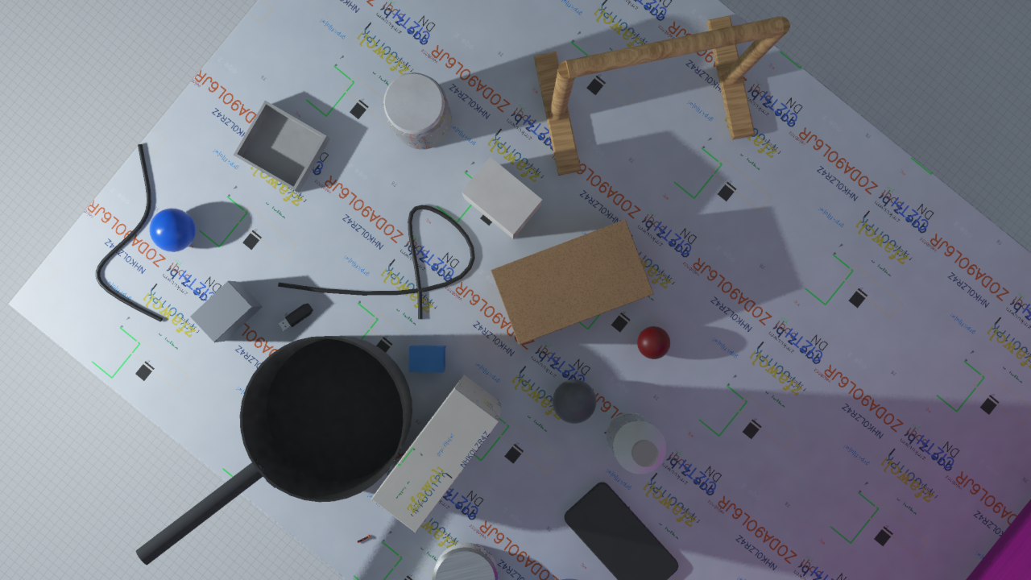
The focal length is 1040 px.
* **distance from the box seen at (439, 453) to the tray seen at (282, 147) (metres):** 0.48
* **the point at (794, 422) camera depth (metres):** 1.37
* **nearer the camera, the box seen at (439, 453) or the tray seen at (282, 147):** box
